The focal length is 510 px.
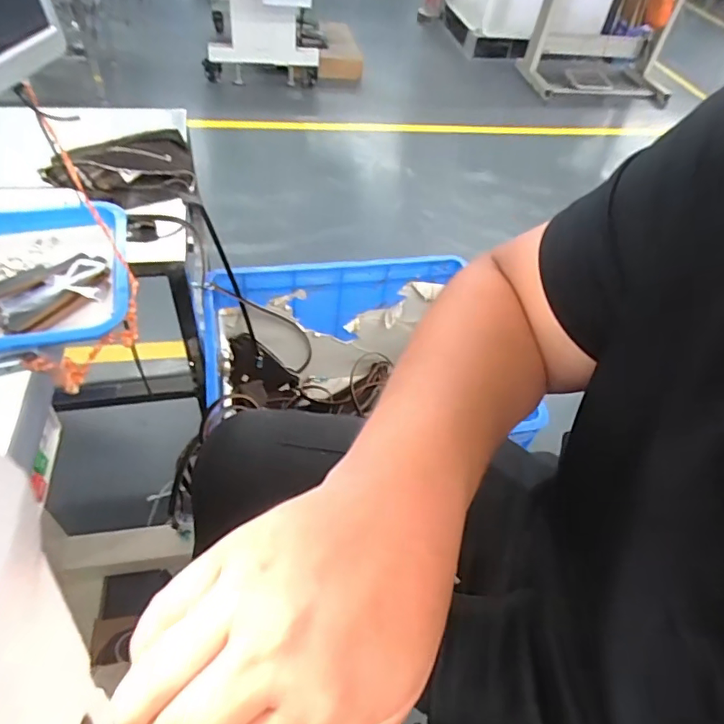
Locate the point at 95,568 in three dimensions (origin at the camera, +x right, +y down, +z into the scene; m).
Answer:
(-0.489, 0.378, 0.938)

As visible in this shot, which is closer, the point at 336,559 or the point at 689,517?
the point at 336,559

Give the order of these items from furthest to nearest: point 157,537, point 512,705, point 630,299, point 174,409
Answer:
1. point 174,409
2. point 157,537
3. point 512,705
4. point 630,299

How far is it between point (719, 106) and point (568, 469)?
22.2 cm

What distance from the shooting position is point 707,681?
244mm

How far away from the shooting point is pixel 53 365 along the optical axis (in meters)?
0.48

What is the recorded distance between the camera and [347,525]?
0.21 metres

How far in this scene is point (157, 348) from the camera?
1394mm

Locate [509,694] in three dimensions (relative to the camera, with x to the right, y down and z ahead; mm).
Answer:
(109, 245, 378)

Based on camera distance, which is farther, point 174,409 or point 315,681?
point 174,409

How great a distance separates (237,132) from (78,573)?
2208 millimetres

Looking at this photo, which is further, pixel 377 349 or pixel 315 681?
pixel 377 349

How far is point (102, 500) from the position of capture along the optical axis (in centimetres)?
123.1

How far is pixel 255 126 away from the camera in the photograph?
2.48m

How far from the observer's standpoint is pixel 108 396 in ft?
3.33

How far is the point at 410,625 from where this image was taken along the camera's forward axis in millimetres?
193

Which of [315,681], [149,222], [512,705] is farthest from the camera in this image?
[149,222]

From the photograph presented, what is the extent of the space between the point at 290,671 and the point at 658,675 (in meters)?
0.21

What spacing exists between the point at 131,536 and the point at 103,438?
366 millimetres

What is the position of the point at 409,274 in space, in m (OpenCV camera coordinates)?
(0.116, -0.211, 1.236)

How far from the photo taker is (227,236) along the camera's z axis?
181.6 centimetres

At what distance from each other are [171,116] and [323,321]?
1.822ft

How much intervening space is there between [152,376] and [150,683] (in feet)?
4.41
